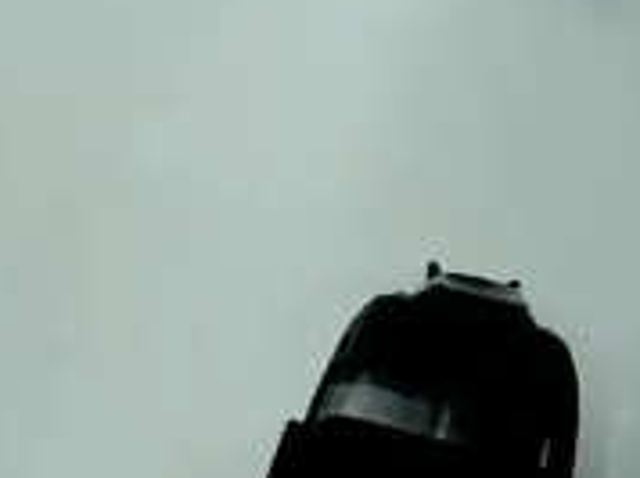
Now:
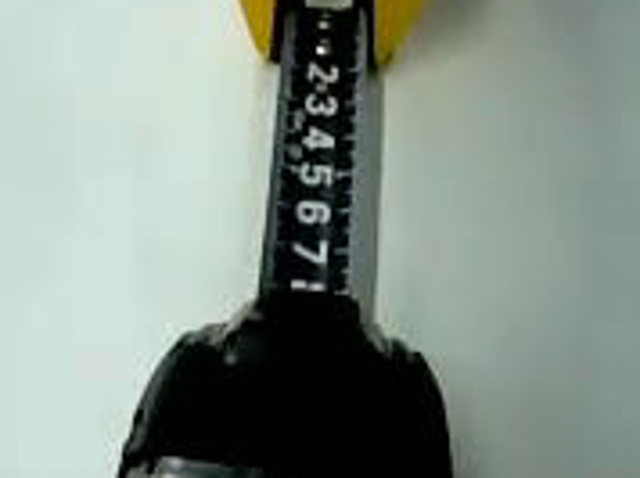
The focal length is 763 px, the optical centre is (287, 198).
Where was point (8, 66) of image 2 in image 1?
[222, 69]
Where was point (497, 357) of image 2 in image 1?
[612, 376]
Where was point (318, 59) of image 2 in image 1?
moved
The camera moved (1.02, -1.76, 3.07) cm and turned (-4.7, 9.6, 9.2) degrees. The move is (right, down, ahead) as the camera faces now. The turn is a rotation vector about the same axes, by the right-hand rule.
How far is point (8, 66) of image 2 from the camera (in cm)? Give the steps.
In image 1: (222, 69)
Lens distortion: too large to triangulate
Depth ≈ 21.7 cm
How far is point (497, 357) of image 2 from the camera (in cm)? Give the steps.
In image 1: (612, 376)
Lens distortion: too large to triangulate
Depth ≈ 17.1 cm
